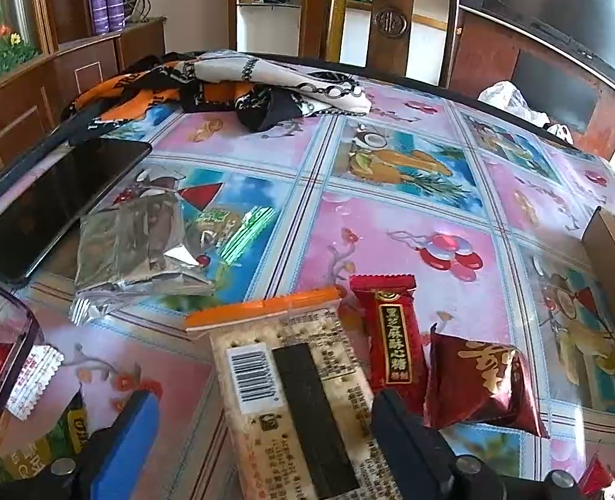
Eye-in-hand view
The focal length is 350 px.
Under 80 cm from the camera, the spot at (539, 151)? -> yes
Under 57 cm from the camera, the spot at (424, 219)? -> yes
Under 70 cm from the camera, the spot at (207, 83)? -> yes
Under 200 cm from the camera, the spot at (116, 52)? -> yes
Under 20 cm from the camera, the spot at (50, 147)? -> no
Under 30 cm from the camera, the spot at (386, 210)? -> yes
